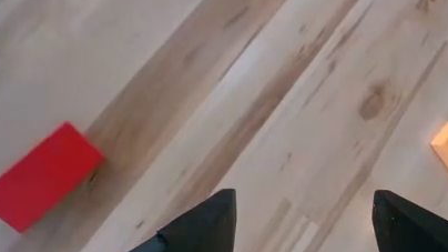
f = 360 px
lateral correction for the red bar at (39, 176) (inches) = left: 6
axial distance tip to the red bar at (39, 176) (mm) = 84
